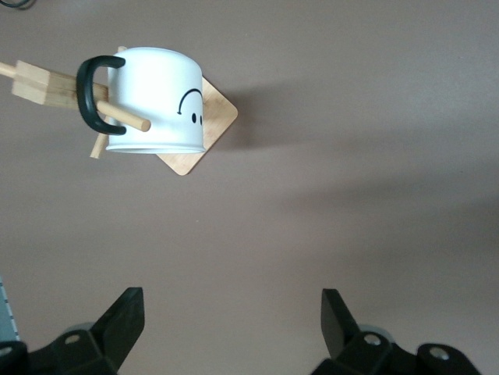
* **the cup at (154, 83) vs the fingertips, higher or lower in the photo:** higher
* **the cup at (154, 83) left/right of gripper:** left
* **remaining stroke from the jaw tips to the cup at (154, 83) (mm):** 105
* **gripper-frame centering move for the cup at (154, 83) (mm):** 73 to the left, 144 up
